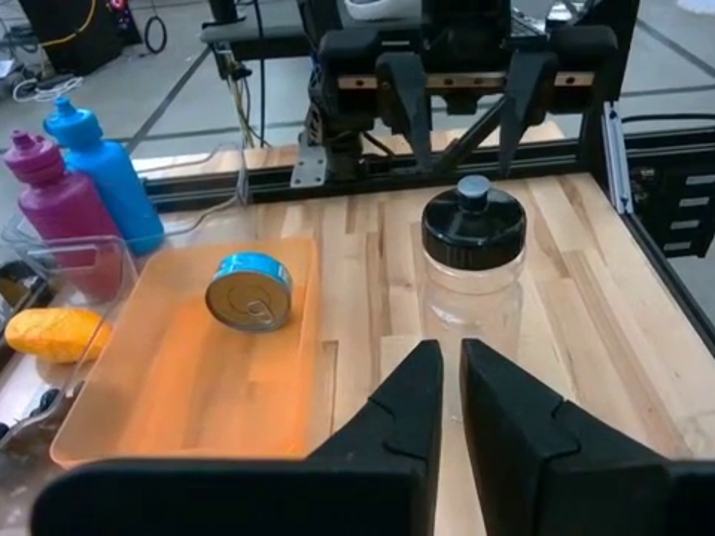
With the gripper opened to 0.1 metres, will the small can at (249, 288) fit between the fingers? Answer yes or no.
Yes
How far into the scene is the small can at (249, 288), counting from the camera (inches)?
19.0 inches
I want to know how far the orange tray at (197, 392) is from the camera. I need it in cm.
46.8 centimetres
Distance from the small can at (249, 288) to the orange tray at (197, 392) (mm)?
113 millimetres
